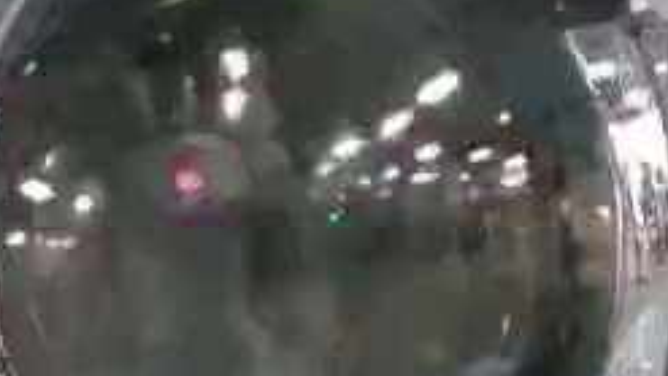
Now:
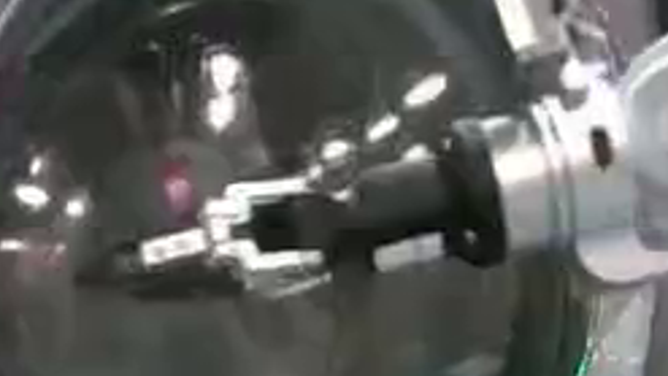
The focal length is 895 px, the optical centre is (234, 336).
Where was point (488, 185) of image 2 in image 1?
moved
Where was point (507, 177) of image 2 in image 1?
moved
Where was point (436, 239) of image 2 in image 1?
moved
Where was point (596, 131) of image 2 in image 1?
moved
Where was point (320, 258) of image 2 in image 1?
moved
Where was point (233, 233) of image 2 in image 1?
moved
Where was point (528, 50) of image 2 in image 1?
moved
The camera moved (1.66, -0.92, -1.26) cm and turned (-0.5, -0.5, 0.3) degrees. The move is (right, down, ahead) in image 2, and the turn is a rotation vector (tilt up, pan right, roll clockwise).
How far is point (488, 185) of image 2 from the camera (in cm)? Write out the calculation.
Same point in image 1: it moved, so can't triangulate
Depth by eye ≈ 37.9 cm
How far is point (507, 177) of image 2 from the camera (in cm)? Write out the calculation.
Same point in image 1: it moved, so can't triangulate
Depth by eye ≈ 37.7 cm
